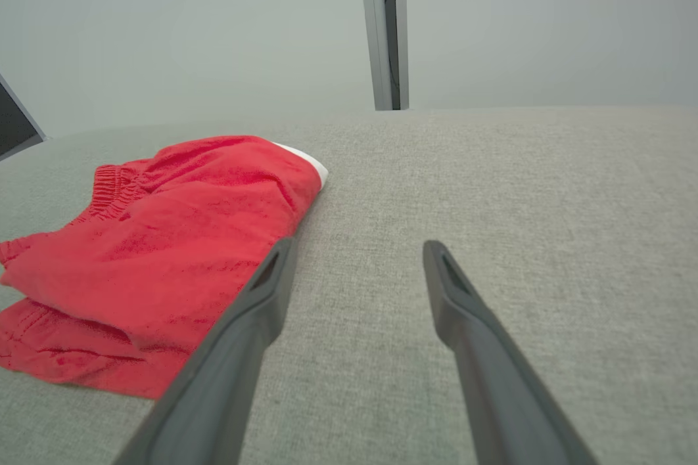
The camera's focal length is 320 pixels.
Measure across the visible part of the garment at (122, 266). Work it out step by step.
True size ≈ 16.5 cm
Edge pixels: (33, 375), (229, 136)
Size in the image = sqrt((229 - 33)^2 + (375 - 136)^2) = 309 px
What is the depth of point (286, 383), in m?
0.14
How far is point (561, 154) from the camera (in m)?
0.24
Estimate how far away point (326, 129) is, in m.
0.34
